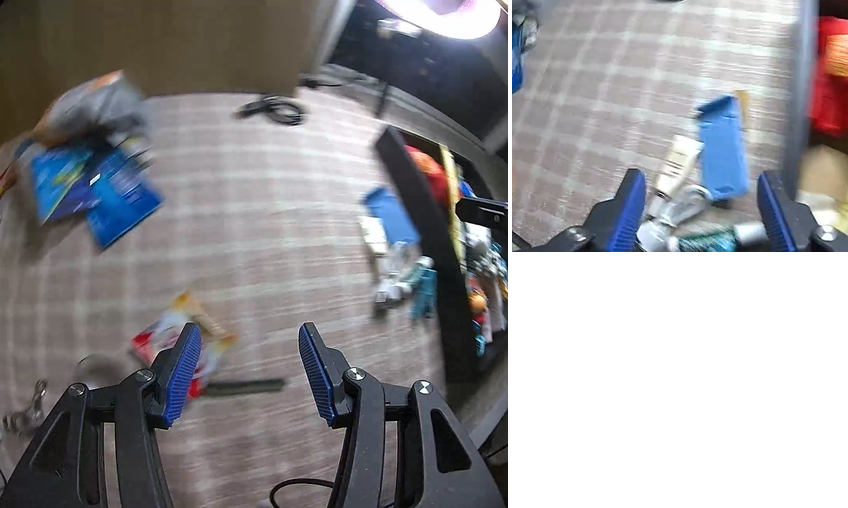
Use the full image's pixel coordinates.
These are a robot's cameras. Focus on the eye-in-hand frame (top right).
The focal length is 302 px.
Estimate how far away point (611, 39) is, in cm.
30.4
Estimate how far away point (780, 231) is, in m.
0.082
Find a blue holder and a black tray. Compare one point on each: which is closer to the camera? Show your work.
Blue holder: pixel (722, 149), depth ≈ 22.2 cm
Black tray: pixel (798, 85), depth ≈ 19.4 cm
Compare the depths: 19.4 < 22.2
Closer: black tray
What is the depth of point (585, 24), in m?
0.323
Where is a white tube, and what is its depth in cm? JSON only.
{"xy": [676, 159], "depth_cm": 23.7}
